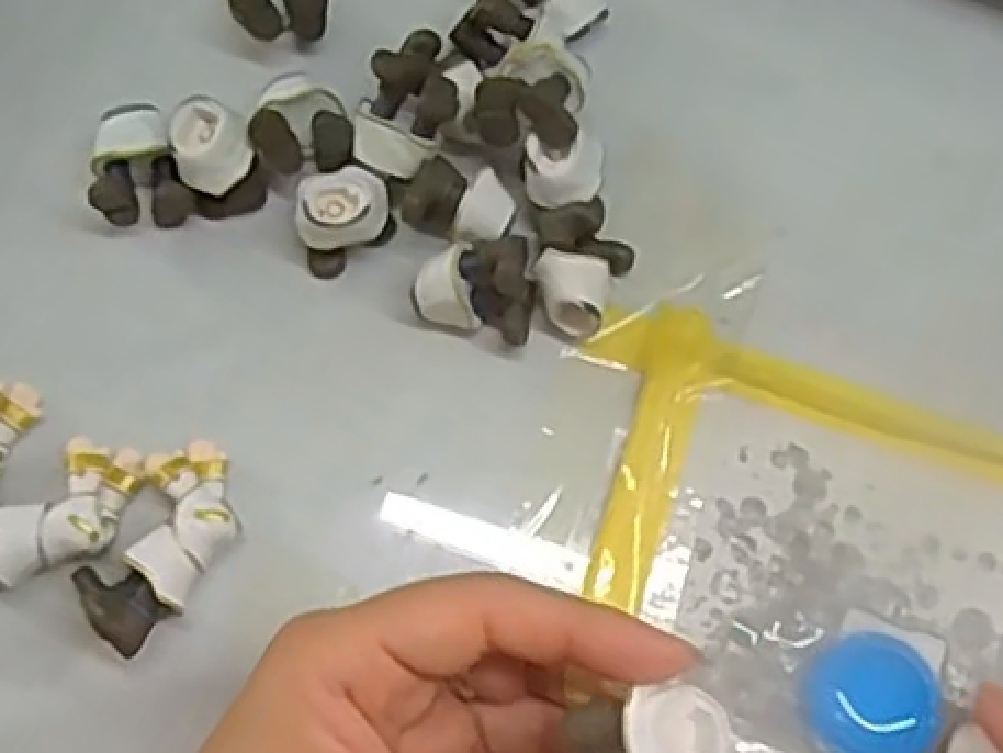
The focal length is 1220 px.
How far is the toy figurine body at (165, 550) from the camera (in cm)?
28.5
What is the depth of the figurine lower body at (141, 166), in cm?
31.6
